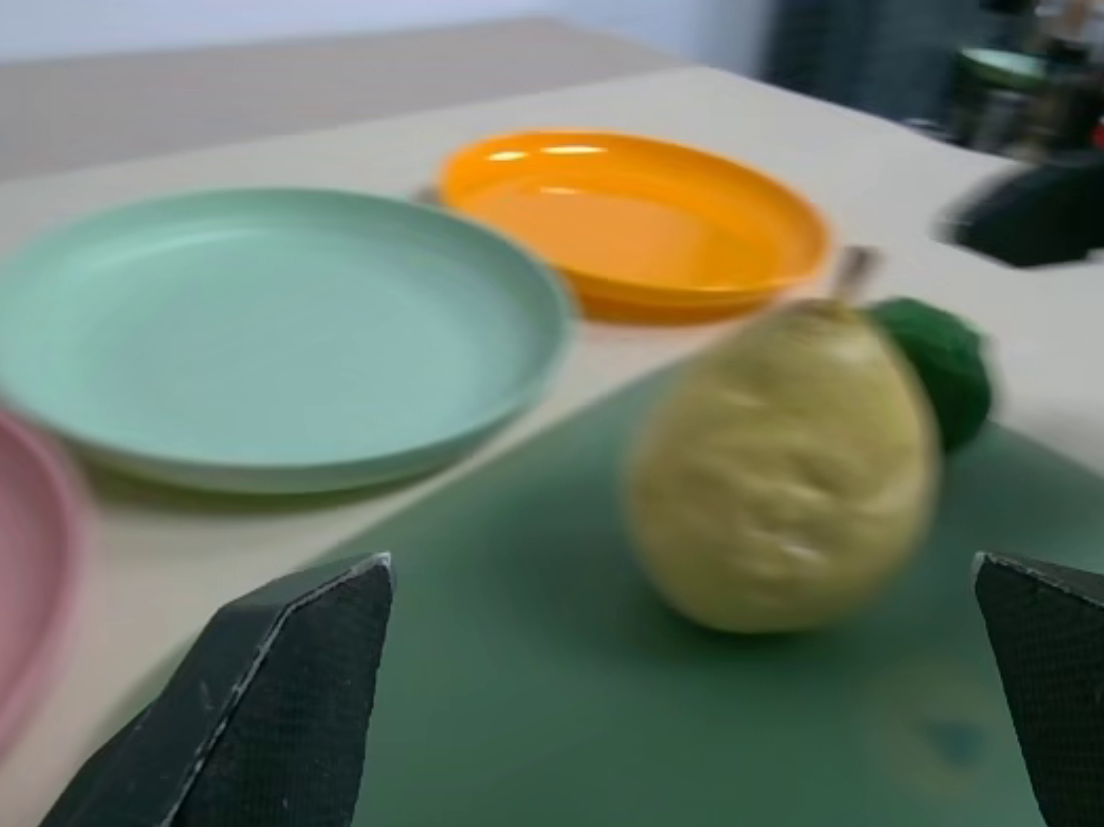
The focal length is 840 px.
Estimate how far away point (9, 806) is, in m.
0.163
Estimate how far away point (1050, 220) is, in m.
0.210
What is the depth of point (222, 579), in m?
0.218
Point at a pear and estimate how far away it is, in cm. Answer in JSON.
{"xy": [784, 469], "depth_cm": 17.7}
